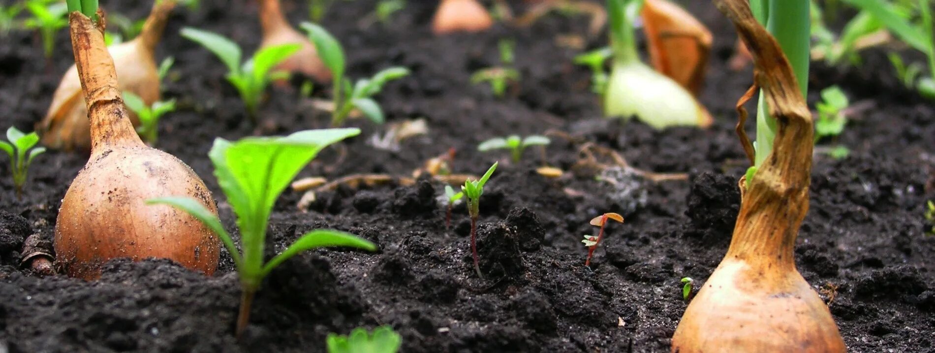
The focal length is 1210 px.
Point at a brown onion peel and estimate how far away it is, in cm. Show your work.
Pixel: (123, 182)
Edges: (75, 12), (146, 257)
Apparent size = sqrt((146 - 75)**2 + (257 - 12)**2) = 255 px
Physical size ~ 8.7 cm
Distance = focal length * physical size / apparent size = 1210 * 8.7 / 255 = 41.3 cm
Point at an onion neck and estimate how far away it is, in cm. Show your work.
Pixel: (100, 87)
Edges: (77, 12), (117, 143)
Apparent size = sqrt((117 - 77)**2 + (143 - 12)**2) = 137 px
Physical size ~ 4.9 cm
Distance = focal length * physical size / apparent size = 1210 * 4.9 / 137 = 43.3 cm
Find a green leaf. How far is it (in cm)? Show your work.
Pixel: (317, 243)
Edges: (263, 266), (369, 240)
Apparent size = sqrt((369 - 263)**2 + (266 - 240)**2) = 109 px
Physical size ~ 3.2 cm
Distance = focal length * physical size / apparent size = 1210 * 3.2 / 109 = 35.5 cm
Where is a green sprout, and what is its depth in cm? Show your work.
Pixel: (257, 200)
Edges: (238, 334), (281, 138)
Apparent size = sqrt((281 - 238)**2 + (334 - 138)**2) = 201 px
Physical size ~ 5.9 cm
Distance = focal length * physical size / apparent size = 1210 * 5.9 / 201 = 35.5 cm
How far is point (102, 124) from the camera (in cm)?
43.4
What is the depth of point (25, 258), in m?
0.431
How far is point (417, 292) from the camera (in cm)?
41.9
